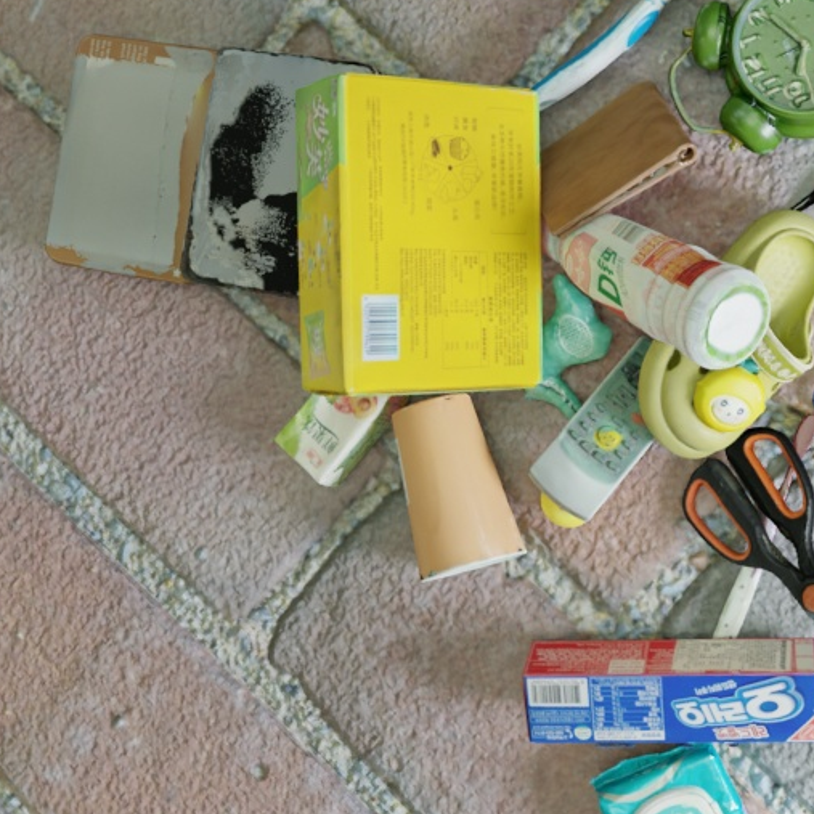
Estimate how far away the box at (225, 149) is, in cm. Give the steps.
Edge pixels: (49, 254), (370, 70)
True size across the line of sight ≈ 27.2 cm
Apparent size = √((370 - 49)² + (254 - 70)²) = 370 px
Focal length ≈ 1470 px
Distance from the camera = focal length × true size / apparent size = 1470 × 27.2 / 370 = 108.1 cm
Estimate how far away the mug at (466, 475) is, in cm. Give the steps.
Edge pixels: (431, 397), (475, 570)
True size across the line of sight ≈ 12.7 cm
Apparent size = √((475 - 431)² + (570 - 397)²) = 179 px
Distance from the camera = focal length × true size / apparent size = 1470 × 12.7 / 179 = 104.3 cm
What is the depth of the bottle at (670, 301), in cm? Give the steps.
Edge pixels: (546, 233), (751, 353)
True size across the line of sight ≈ 16.0 cm
Apparent size = √((751 - 546)² + (353 - 233)²) = 238 px
Distance from the camera = focal length × true size / apparent size = 1470 × 16.0 / 238 = 98.8 cm
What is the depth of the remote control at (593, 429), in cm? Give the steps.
Edge pixels: (650, 341), (534, 481)
True size across the line of sight ≈ 12.9 cm
Apparent size = √((650 - 534)² + (481 - 341)²) = 182 px
Distance from the camera = focal length × true size / apparent size = 1470 × 12.9 / 182 = 104.2 cm
